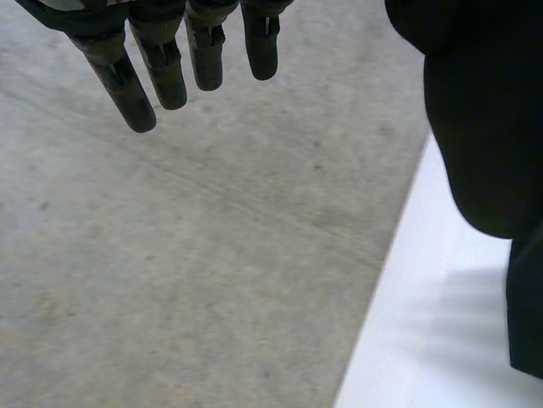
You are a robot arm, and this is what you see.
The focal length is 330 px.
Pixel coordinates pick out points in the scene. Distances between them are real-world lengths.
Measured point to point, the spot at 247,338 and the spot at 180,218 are 7.7 in apart.
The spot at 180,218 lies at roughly 19.3 in from the camera.
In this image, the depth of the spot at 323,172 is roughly 20.9 in.
